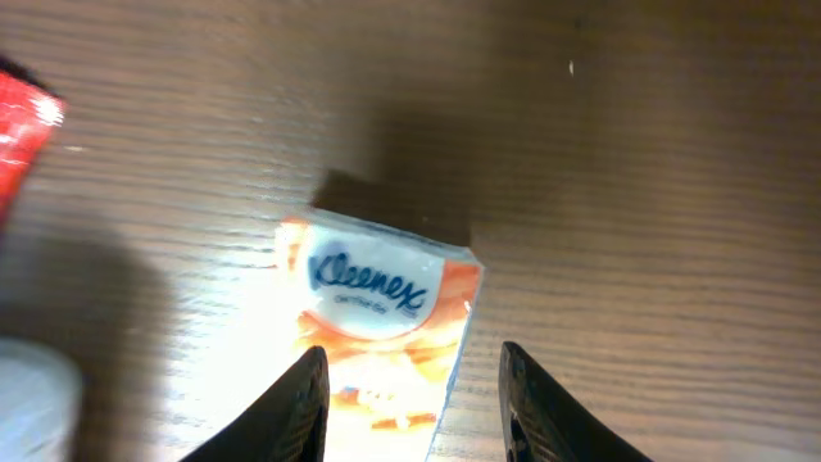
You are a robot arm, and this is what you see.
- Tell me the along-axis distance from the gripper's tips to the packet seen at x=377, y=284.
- Around 1.4 centimetres
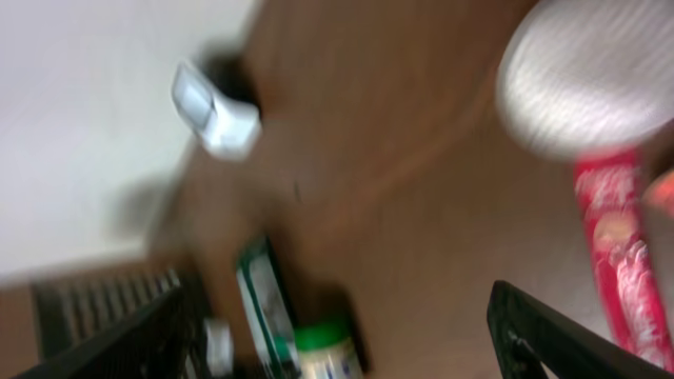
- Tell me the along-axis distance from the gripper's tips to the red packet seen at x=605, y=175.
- Around 12.8 centimetres
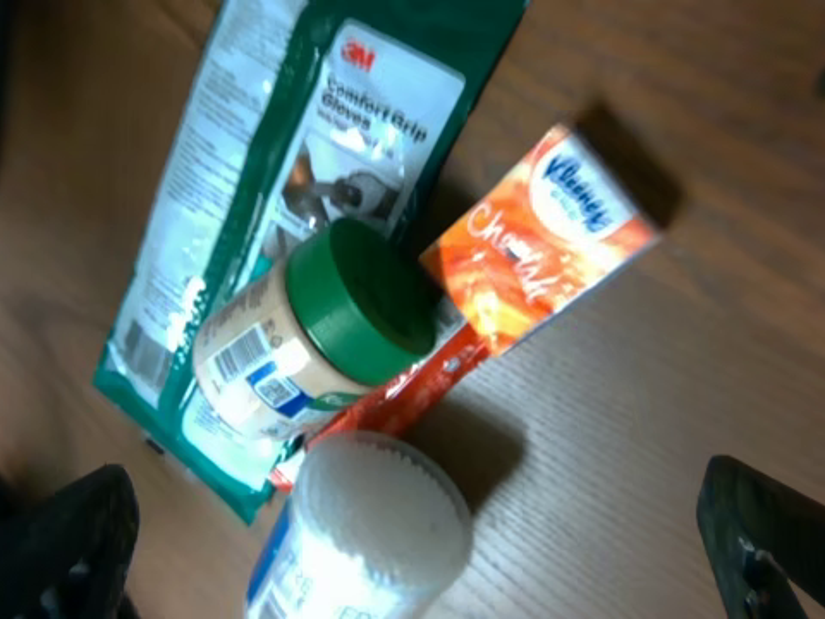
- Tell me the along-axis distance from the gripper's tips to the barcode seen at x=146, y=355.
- Around 20.8 centimetres
